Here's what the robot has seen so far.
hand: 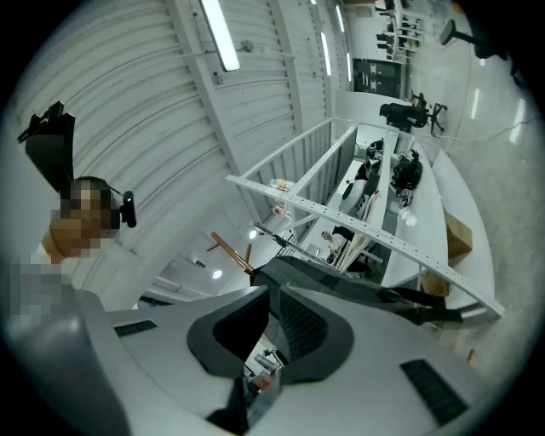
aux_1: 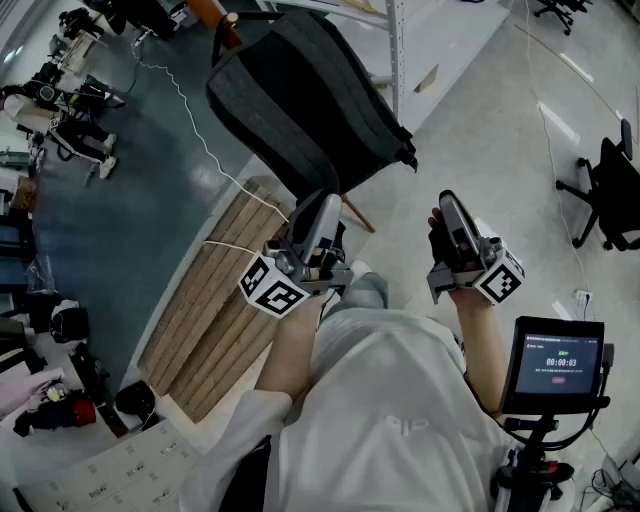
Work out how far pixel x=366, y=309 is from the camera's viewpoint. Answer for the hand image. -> Roughly 5.4 centimeters.
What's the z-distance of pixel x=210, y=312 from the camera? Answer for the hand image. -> Roughly 5.5 centimeters.
